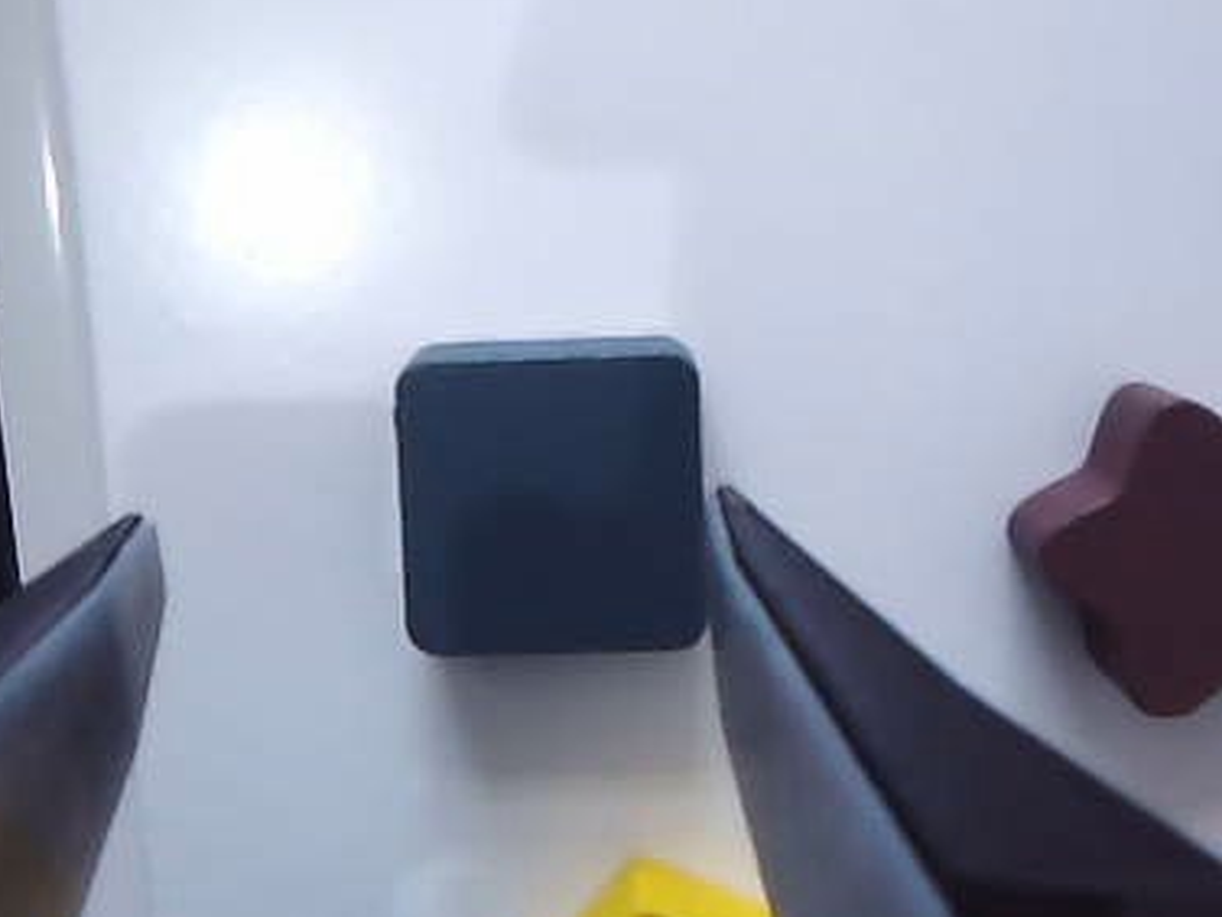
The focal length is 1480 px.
1. Going straight to the brown star block located at (1194, 531) from the navy-grey cube located at (544, 450), does the wrist move toward the image's right or left side?
Right.
2. From the camera's view, to catch the brown star block located at (1194, 531) before it topples sideways into the navy-grey cube located at (544, 450), put the support on its left or right side?
Left.
